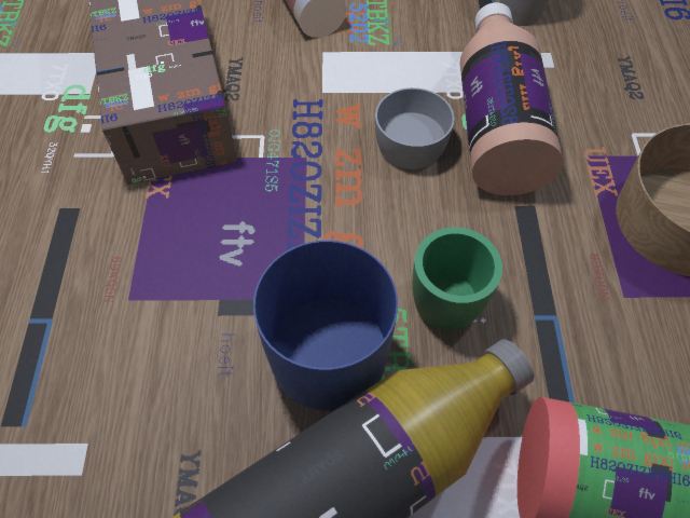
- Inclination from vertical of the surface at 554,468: 71°
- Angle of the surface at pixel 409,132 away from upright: 90°
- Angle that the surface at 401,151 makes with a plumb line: 4°
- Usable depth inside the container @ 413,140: 2.4 centimeters
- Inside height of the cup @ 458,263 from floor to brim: 4.5 centimeters
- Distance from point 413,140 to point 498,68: 8.2 centimeters
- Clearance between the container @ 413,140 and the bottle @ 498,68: 0.9 centimeters
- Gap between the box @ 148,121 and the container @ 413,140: 10.8 centimeters
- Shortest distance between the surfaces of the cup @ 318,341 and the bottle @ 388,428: 0.5 centimeters
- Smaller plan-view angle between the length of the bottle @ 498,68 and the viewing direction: 1°
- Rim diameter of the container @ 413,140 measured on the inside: 5.7 centimeters
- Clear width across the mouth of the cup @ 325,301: 7.8 centimeters
